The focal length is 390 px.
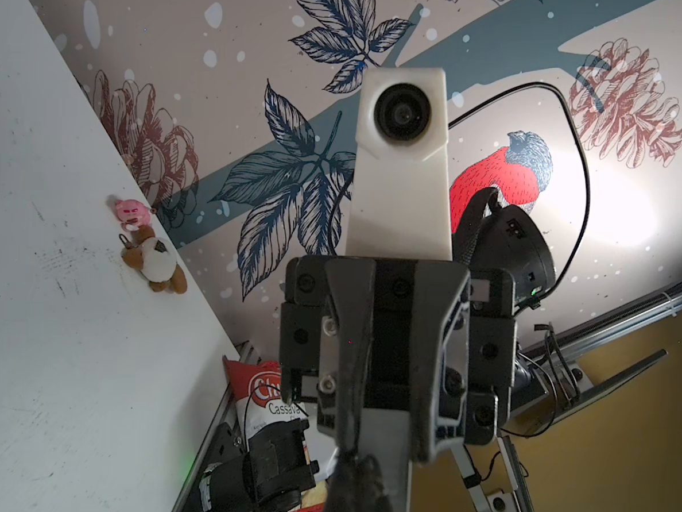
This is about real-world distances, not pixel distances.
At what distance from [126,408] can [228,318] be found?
0.343 m

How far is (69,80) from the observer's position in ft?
1.939

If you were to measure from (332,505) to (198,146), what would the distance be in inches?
27.33

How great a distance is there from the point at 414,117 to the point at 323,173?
545mm

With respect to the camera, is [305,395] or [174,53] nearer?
[305,395]

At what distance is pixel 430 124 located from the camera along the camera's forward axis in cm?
14.7

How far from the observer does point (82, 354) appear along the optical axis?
0.421 m

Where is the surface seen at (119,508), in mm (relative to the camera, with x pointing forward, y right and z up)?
(389, -216, -230)

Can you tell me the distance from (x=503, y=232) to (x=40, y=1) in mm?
799

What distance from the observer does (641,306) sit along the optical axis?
755 mm

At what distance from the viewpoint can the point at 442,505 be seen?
3.187 ft

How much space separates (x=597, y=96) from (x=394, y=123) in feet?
2.149

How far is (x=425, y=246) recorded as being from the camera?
170 mm

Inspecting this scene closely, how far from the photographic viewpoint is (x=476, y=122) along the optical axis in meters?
0.645

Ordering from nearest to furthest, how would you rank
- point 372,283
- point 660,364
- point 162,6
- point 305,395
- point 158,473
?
1. point 372,283
2. point 305,395
3. point 158,473
4. point 162,6
5. point 660,364

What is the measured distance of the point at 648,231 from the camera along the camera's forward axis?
0.711m

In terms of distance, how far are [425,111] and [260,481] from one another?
454mm

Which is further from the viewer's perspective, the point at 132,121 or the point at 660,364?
the point at 660,364

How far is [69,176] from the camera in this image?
1.670 feet

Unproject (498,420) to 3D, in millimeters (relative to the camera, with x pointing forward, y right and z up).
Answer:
(166, 68, -66)

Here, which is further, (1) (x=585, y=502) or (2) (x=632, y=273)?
(1) (x=585, y=502)

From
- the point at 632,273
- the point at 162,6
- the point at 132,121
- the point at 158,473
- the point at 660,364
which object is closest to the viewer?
the point at 158,473

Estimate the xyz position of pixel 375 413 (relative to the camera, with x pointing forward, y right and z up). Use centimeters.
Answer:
(9.2, 0.8, -3.5)
